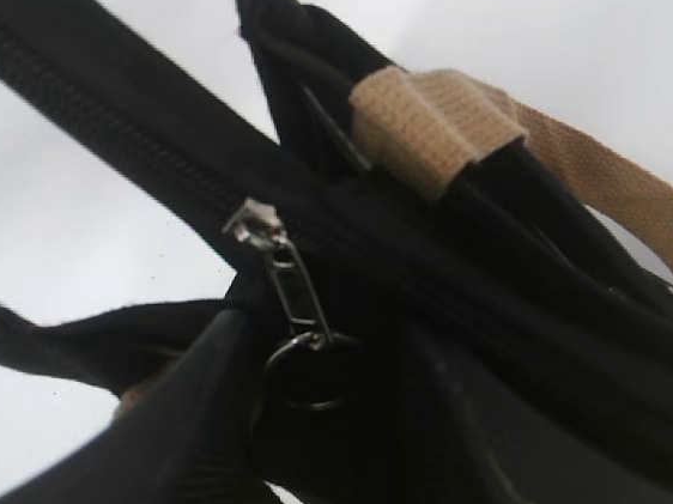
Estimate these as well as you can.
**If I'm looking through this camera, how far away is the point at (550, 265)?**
The camera is 11.9 cm from the point at (550, 265).

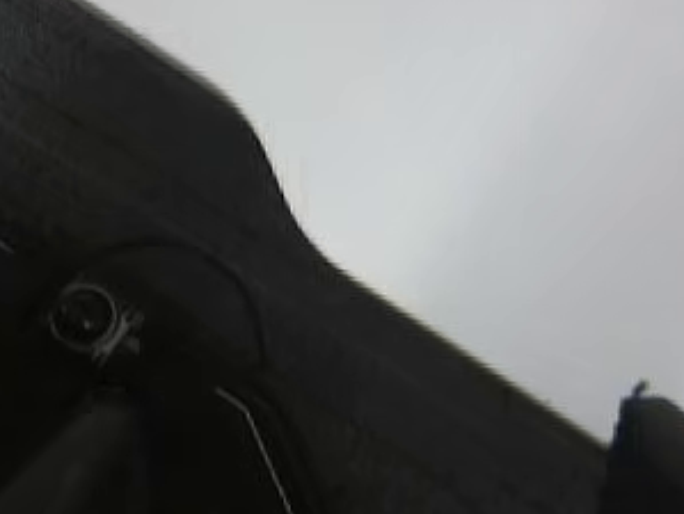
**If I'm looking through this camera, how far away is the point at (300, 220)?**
The camera is 30.6 cm from the point at (300, 220).

